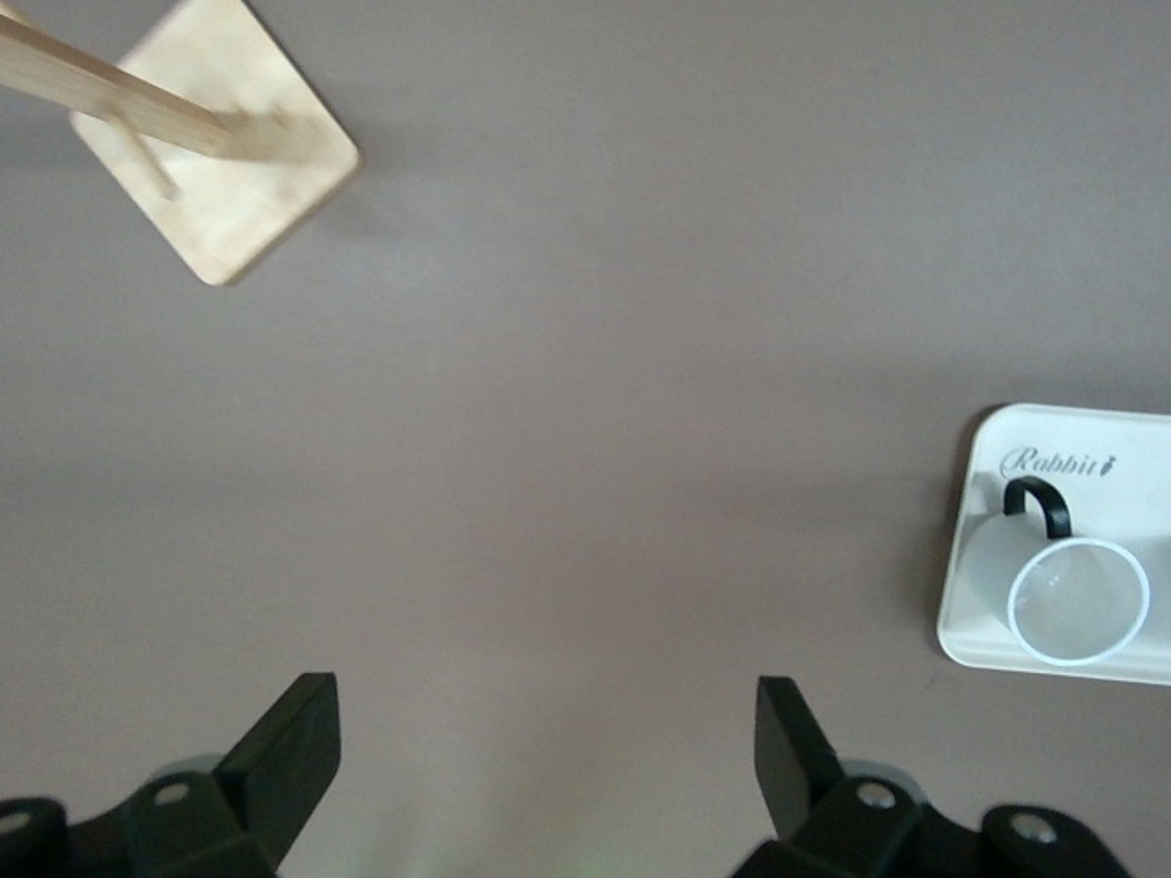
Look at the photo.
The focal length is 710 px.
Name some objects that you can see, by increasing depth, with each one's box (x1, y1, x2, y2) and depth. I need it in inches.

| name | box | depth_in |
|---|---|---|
| wooden mug rack | [0, 0, 360, 285] | 19.6 |
| white rectangular tray | [937, 404, 1171, 684] | 21.9 |
| white mug | [962, 476, 1149, 666] | 22.1 |

